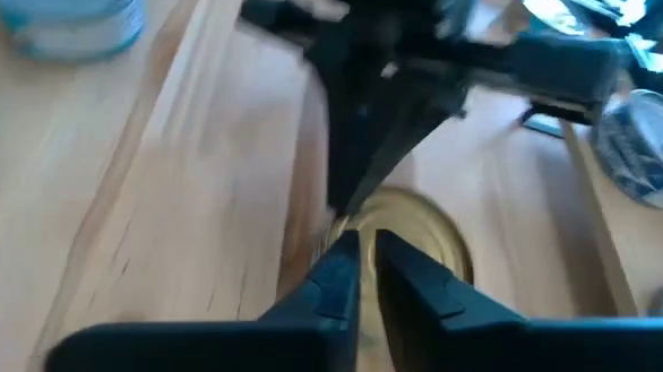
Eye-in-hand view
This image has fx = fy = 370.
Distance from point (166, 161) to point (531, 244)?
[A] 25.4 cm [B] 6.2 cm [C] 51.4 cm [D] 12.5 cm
A
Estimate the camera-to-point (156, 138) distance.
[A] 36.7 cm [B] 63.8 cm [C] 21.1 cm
C
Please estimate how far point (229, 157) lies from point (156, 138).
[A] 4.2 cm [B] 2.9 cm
A
